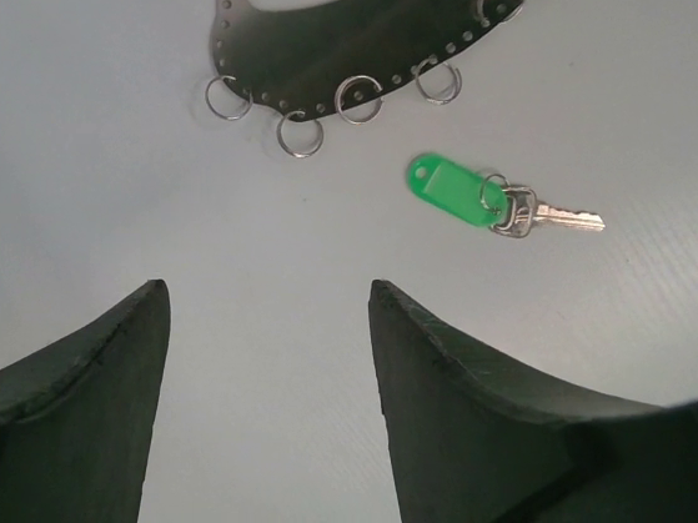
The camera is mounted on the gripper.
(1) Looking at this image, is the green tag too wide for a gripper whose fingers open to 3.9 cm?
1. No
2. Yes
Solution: 1
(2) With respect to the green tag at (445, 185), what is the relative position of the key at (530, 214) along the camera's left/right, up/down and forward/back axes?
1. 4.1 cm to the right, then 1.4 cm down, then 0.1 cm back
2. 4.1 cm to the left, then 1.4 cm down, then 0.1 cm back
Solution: 1
